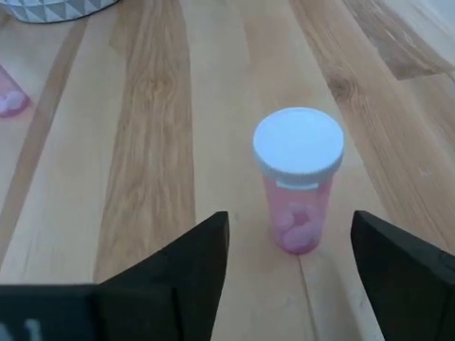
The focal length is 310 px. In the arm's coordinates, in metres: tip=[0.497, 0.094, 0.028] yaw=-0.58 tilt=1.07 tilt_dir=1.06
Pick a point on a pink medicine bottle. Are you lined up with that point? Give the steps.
Pink medicine bottle: at (297, 180)
Spot straight below the gripper: (292, 223)
Offset right in the image ≈ 0.002 m
Offset up in the image ≈ -0.002 m
Image right, in the arm's axes = (cos(yaw), sin(yaw)) = (cos(-0.58), sin(-0.58)) = (0.836, -0.548)
Image up, in the arm's axes = (-sin(yaw), cos(yaw)) = (0.548, 0.836)
Move = offset right × image right + offset up × image up = 0.002 × (0.836, -0.548) + (-0.002) × (0.548, 0.836) = (0.001, -0.003) m
Goal = tip + move = (0.497, 0.094) + (0.001, -0.003) = (0.498, 0.091) m
Length of the move = √(0.001² + (-0.003)²) = 0.003 m
Lined up (within 0.02 m)? 0.003 < 0.02, so yes
